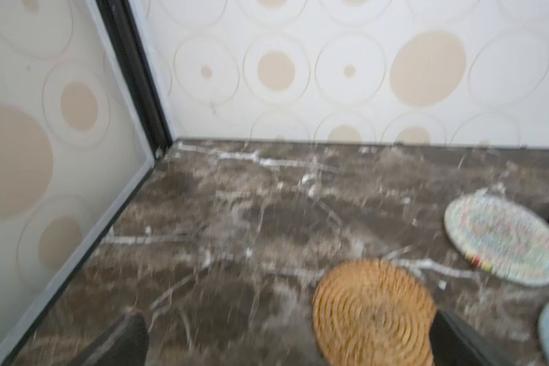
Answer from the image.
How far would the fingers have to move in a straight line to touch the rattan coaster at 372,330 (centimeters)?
Looks like 17.1 centimeters.
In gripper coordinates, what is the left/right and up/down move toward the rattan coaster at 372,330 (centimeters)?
You'd move 6.8 centimeters to the right and 12.9 centimeters down.
